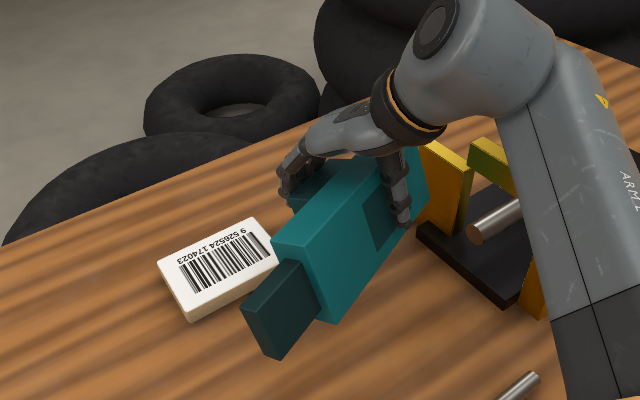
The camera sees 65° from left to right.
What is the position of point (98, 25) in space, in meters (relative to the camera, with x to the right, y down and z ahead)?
(-1.474, -1.161, 3.318)

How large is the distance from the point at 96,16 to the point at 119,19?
195 millimetres

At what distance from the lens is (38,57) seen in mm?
2990

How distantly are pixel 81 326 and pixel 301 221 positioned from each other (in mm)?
301

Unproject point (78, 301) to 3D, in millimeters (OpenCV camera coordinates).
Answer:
(-279, 117, 575)

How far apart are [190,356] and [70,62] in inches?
114.65

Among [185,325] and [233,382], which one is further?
[185,325]

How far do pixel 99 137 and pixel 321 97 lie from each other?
1.078m

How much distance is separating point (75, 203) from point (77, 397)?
1.240 metres

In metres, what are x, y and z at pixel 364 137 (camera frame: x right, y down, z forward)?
(0.035, -0.050, 0.396)

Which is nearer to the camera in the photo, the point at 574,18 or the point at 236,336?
the point at 236,336

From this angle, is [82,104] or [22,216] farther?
[82,104]

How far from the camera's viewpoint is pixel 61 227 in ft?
2.195

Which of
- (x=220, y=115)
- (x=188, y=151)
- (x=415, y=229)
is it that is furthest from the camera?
(x=220, y=115)

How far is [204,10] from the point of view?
11.274 ft

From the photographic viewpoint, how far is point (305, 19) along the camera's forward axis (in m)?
3.246

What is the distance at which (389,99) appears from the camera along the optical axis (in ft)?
1.212

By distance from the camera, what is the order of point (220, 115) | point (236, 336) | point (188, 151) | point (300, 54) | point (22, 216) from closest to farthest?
point (236, 336) < point (22, 216) < point (188, 151) < point (220, 115) < point (300, 54)

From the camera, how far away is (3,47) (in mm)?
3119

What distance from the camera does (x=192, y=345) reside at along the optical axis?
526 millimetres

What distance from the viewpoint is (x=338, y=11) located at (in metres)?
1.645

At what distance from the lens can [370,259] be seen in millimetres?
471

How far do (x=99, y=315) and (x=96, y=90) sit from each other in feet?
7.898
